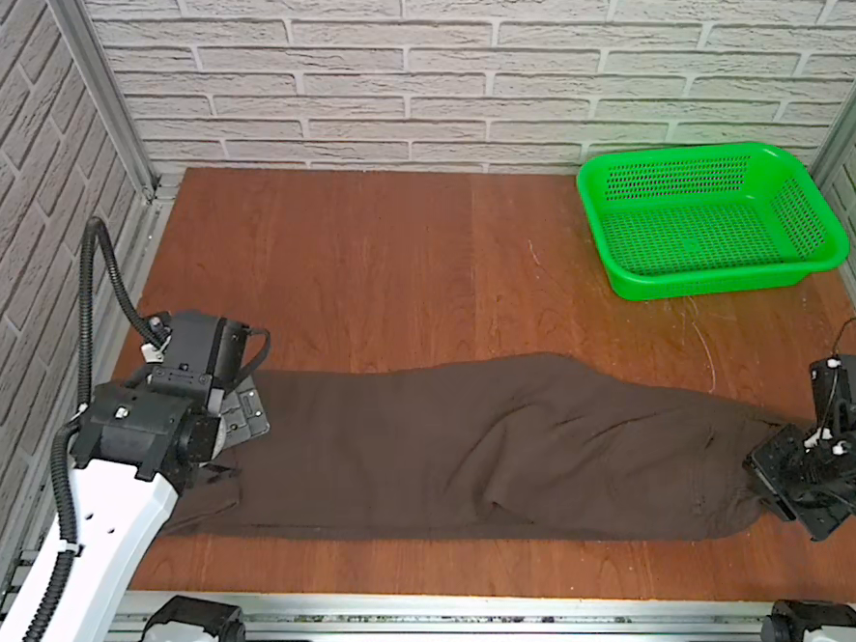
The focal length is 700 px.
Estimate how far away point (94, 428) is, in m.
0.50
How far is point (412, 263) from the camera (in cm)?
113.3
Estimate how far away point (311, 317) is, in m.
1.08
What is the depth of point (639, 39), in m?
1.08
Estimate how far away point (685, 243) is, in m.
1.16
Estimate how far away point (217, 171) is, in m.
1.27
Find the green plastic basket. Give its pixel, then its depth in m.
(699, 218), 1.199 m
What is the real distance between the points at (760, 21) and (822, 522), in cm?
71.9
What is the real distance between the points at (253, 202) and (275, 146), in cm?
10.9
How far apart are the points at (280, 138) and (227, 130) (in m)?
0.09
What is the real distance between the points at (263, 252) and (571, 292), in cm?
49.9
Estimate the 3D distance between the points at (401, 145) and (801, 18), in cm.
66.0
